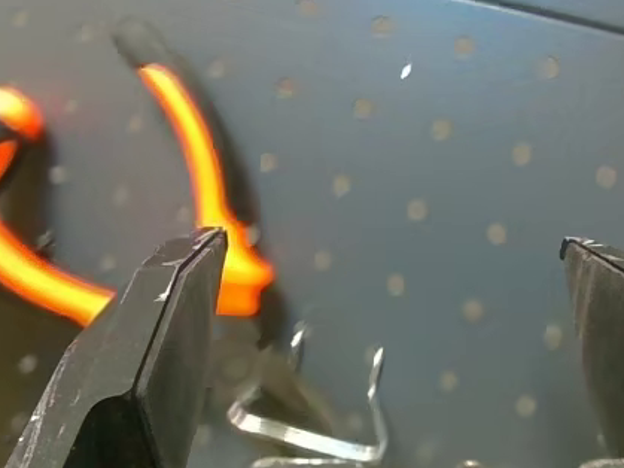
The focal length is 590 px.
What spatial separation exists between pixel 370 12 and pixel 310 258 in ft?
0.264

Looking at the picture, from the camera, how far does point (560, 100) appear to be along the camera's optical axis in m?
0.167

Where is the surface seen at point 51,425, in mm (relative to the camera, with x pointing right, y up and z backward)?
(-32, -23, -74)

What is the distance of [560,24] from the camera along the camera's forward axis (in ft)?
0.539

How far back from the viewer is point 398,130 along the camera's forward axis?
0.182 m

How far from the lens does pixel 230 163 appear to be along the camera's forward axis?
20.0 cm

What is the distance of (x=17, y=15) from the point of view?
219 millimetres

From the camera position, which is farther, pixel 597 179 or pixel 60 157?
pixel 60 157

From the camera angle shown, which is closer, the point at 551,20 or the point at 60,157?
the point at 551,20

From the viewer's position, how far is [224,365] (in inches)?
8.29

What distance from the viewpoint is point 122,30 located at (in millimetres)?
206

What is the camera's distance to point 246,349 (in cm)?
20.7

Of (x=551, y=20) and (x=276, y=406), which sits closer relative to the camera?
(x=551, y=20)

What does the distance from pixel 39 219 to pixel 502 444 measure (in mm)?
182

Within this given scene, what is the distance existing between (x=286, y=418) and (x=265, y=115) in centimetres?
10.3

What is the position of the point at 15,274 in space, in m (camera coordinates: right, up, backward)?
(-0.086, -0.012, -0.176)

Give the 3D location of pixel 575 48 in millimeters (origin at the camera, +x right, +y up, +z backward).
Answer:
(76, 53, -164)

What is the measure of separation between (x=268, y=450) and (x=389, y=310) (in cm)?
6.9

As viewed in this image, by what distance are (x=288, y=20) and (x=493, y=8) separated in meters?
0.064

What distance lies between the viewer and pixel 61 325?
9.02 inches

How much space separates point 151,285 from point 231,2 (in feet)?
0.410
